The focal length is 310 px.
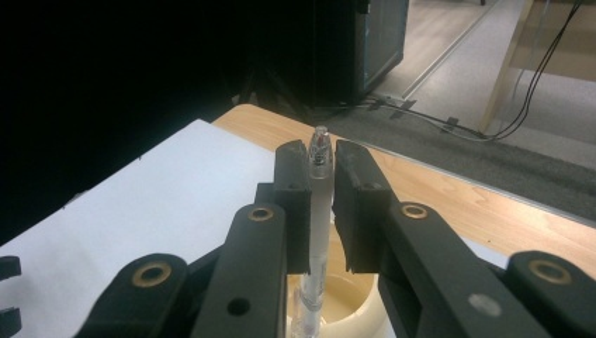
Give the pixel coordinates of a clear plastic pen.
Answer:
(318, 211)

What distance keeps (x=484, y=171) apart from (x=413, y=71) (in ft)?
3.22

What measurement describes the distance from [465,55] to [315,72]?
48.89 inches

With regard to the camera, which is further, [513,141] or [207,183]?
[513,141]

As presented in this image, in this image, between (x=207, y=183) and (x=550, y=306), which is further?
(x=207, y=183)

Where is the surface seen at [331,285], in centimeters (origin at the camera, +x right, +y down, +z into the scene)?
(3.4, 11.4, 30.1)

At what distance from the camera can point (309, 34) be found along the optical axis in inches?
53.74

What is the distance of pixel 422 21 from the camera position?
2.68 meters

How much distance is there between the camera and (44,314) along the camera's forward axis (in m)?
0.32

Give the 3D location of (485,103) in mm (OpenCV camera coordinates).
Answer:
(1061, -372, 1701)

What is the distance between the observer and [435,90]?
1.84 m

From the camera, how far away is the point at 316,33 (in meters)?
1.50

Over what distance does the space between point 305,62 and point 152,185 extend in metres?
1.19

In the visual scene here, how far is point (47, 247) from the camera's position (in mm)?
383

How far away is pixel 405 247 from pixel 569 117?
2025 mm

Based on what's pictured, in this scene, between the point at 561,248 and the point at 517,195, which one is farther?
the point at 517,195

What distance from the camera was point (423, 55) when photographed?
219.9 centimetres

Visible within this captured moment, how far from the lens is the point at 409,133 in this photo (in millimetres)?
1576
